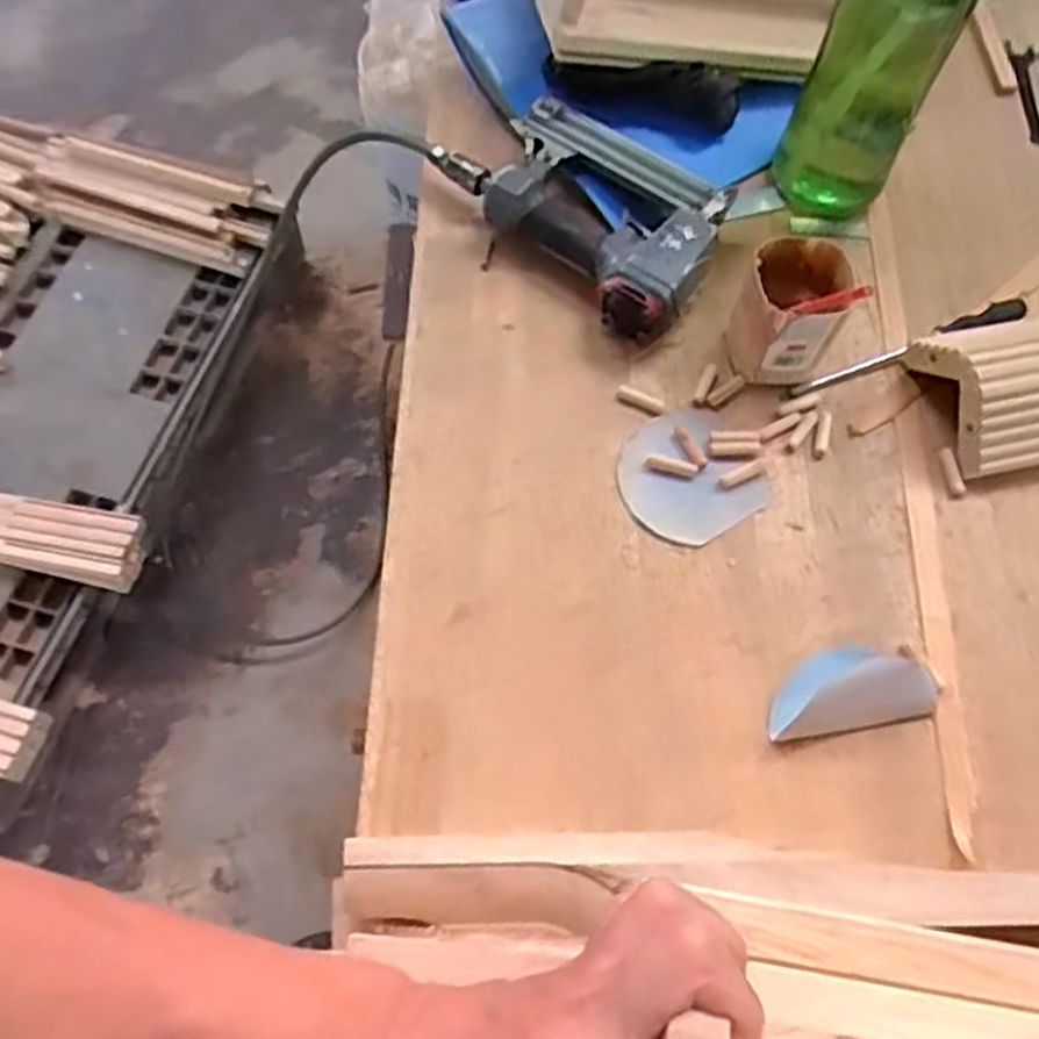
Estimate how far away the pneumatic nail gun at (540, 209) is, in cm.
78.2
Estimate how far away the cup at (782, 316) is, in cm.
71.3
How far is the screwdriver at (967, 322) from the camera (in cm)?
75.1
